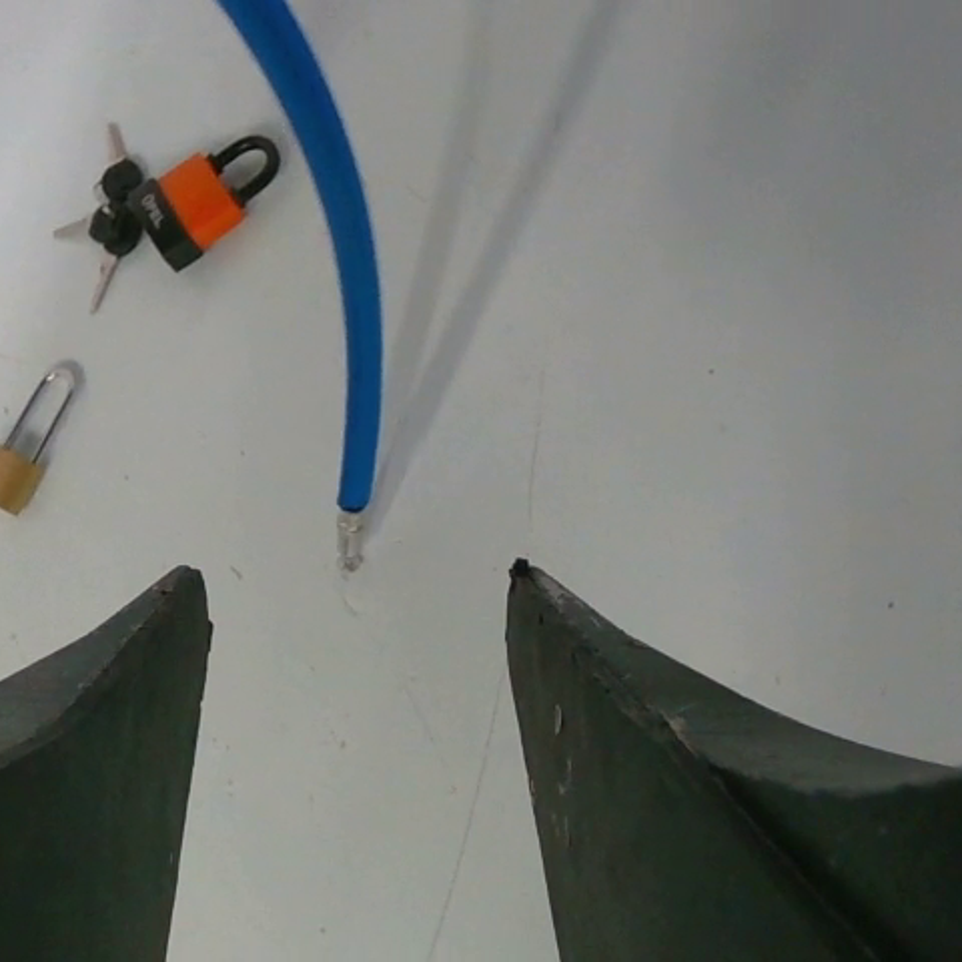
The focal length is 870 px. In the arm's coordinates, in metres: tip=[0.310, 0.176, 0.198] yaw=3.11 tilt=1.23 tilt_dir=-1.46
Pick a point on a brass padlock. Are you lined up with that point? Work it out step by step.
Brass padlock: at (7, 479)
Spot straight below the gripper: (539, 680)
Offset right in the image ~ -0.240 m
Offset up in the image ~ 0.097 m
Image right, in the arm's axes = (cos(yaw), sin(yaw)) = (cos(3.11), sin(3.11)) = (-1.000, 0.032)
Image up, in the arm's axes = (-sin(yaw), cos(yaw)) = (-0.032, -1.000)
Move = offset right * image right + offset up * image up = -0.240 * (-1.000, 0.032) + 0.097 * (-0.032, -1.000) = (0.237, -0.105) m
Goal = tip + move = (0.310, 0.176) + (0.237, -0.105) = (0.547, 0.071) m
Length of the move = sqrt(0.237**2 + (-0.105)**2) = 0.259 m
Lined up (within 0.02 m)? 0.259 >= 0.02, so no
